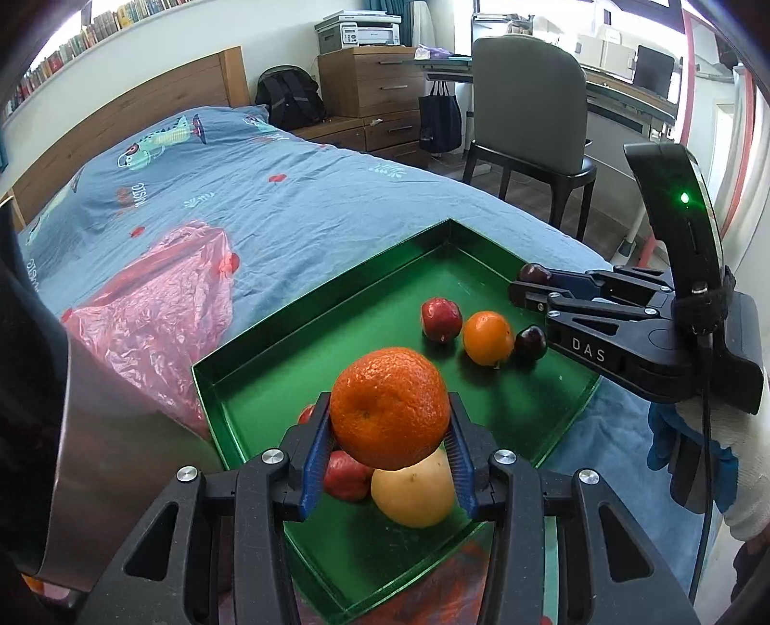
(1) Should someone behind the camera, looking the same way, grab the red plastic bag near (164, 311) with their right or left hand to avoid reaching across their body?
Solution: left
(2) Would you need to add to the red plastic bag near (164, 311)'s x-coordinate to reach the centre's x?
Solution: yes
